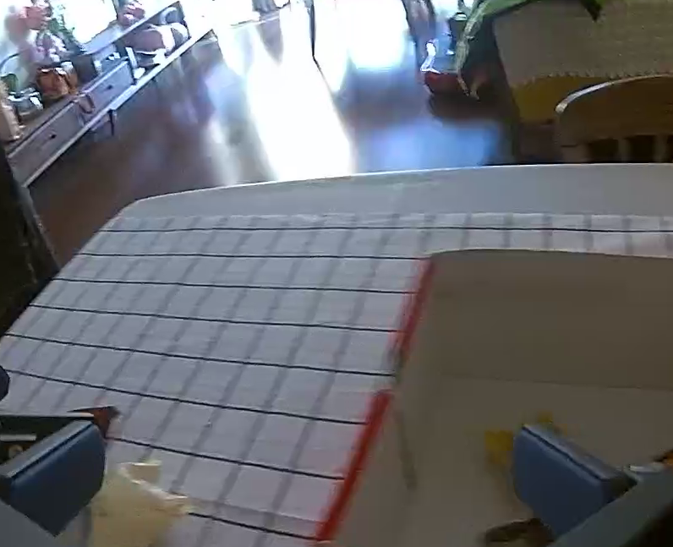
| distance from camera to point 168,441 | 0.4 metres |
| camera range to point 395,107 | 2.9 metres |
| far object point 317,37 vs point 138,402 | Point 317,37 |
